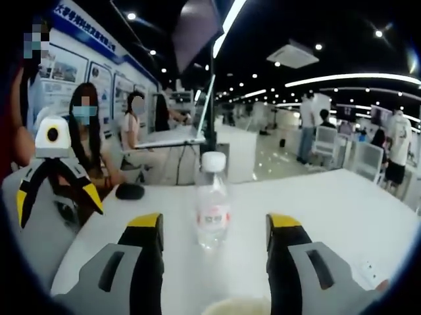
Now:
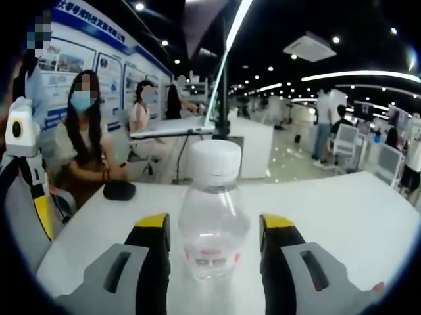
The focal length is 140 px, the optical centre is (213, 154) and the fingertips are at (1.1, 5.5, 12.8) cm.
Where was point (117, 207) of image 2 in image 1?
[130, 205]
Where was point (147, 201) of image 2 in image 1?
[155, 199]
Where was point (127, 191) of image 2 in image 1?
[137, 192]
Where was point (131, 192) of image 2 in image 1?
[140, 193]
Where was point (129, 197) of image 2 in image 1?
[139, 197]
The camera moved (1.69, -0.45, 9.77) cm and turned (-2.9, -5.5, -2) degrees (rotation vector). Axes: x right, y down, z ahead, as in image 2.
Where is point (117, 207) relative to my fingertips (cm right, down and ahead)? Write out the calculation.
Same point in image 1: (130, 205)
Lens distortion: too large to triangulate
Depth ≈ 24.4 cm
Right of the camera ≈ -21.7 cm
Down from the camera ≈ 11.9 cm
Offset = (right, down, depth) − fingertips = (-21.7, 11.9, 24.4) − (1.1, 5.5, 12.8) = (-22.8, 6.4, 11.6) cm
Between the fingers? no
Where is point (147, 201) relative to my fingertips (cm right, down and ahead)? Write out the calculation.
Same point in image 1: (155, 199)
Lens distortion: significant, but it mostly cancels in the depth
Corrected for the turn = (155, 199) rotated by (2.9, 5.5, 2) degrees = (170, 188)
Parallax in x = 170 − 147 = 23 px
Pixels from centre = 170 − 213 = -43 px
Depth = (focal length × move right − pixels from centre × move ahead) / parallax = (140 × 1.69 − (-43) × 9.77) / 23 = (236.6 − (-420.11)) / 23 = 656.71 / 23 = 28.6 cm
Right of the camera ≈ -15.5 cm
Down from the camera ≈ 10.9 cm
Offset = (right, down, depth) − fingertips = (-15.5, 10.9, 28.6) − (1.1, 5.5, 12.8) = (-16.6, 5.4, 15.8) cm
Between the fingers? no
